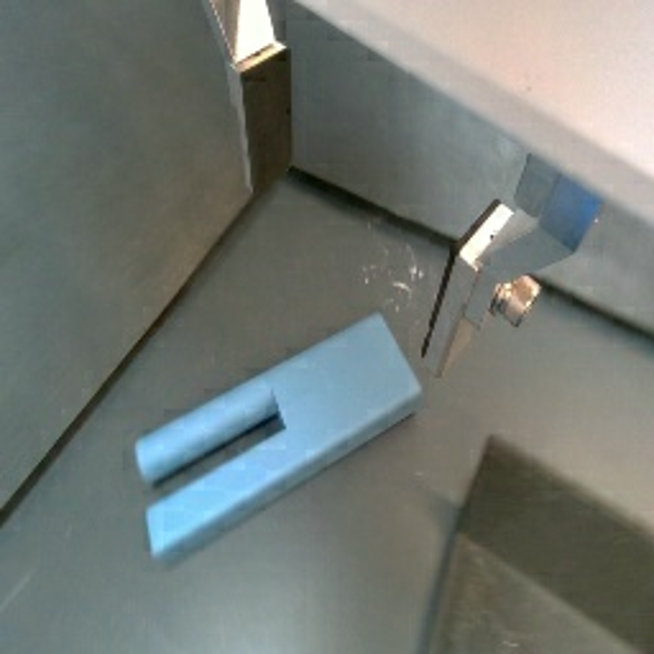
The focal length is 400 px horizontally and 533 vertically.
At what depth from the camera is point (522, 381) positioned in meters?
0.25

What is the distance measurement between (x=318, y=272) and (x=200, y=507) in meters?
0.15

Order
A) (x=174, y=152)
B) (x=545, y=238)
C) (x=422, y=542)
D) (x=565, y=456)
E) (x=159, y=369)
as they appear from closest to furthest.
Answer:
(x=545, y=238) → (x=422, y=542) → (x=565, y=456) → (x=159, y=369) → (x=174, y=152)

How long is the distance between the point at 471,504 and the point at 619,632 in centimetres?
7.1

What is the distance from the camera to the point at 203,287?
0.29 metres

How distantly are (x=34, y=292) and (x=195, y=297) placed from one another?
0.09 meters

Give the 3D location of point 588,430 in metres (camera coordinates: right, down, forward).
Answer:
(0.157, 0.044, 0.231)

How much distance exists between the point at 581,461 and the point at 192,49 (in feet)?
1.07

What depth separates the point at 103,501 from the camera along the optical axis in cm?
21.6

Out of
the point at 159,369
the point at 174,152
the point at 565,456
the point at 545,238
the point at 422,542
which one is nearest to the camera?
the point at 545,238

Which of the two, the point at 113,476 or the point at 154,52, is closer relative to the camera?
the point at 113,476

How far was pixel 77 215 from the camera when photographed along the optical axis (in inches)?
9.36

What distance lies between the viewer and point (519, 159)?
0.895 feet

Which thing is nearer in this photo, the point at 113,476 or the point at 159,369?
the point at 113,476

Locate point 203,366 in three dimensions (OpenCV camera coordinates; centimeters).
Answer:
(-7.4, 1.8, 25.5)

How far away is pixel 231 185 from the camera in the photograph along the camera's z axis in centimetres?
30.8

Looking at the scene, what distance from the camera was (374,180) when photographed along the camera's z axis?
31.1 cm

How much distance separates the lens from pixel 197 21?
0.30 metres

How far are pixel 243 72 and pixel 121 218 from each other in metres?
0.14

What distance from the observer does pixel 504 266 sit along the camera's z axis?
106 mm

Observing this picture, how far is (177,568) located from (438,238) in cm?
24.0

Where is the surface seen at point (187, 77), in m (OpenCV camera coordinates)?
(-0.096, -0.137, 0.288)
